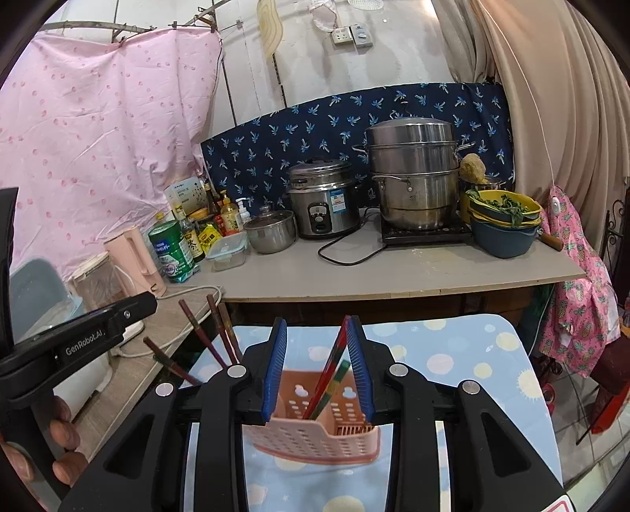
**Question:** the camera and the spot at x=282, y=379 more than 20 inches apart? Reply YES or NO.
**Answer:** NO

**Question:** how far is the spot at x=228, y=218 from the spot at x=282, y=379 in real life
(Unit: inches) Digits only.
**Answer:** 34.3

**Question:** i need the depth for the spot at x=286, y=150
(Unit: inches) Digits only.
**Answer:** 39.1

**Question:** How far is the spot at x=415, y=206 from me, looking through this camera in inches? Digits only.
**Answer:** 24.8

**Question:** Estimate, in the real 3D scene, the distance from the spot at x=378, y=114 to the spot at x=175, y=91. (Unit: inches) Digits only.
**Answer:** 35.4

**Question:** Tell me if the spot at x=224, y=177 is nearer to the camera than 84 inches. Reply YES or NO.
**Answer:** YES

